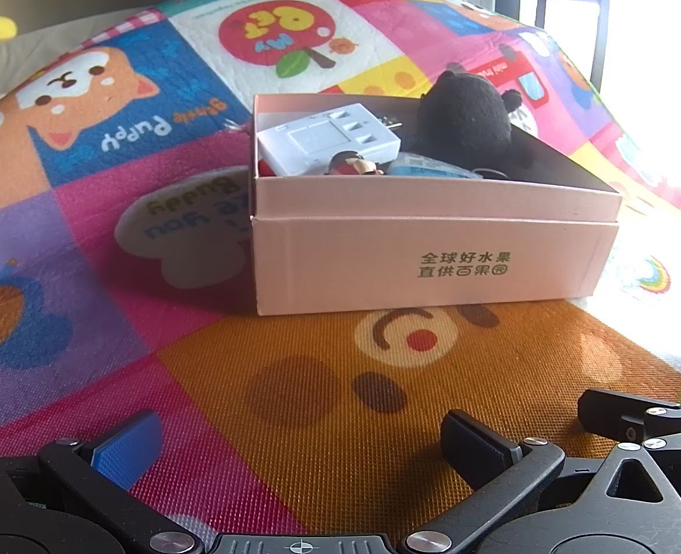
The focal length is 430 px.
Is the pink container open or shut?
Open
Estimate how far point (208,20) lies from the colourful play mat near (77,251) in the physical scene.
It's about 329 mm.
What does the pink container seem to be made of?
Cardboard
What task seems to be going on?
Handling items in a box
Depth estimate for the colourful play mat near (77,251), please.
Looks like 259 mm.
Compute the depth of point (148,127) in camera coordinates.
That's 337 mm.
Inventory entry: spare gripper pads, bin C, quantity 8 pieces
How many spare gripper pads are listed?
8 pieces
